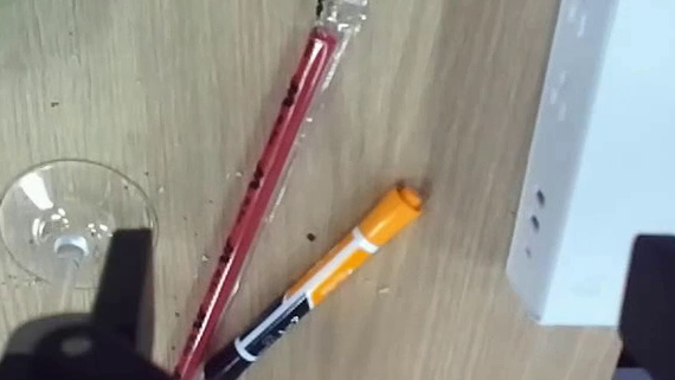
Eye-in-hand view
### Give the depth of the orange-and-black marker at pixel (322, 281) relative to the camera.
about 46 cm

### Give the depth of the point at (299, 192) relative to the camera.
about 44 cm

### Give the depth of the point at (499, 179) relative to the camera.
about 45 cm

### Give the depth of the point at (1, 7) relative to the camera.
about 37 cm

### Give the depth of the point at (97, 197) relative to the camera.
about 43 cm

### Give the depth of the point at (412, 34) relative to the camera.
about 40 cm

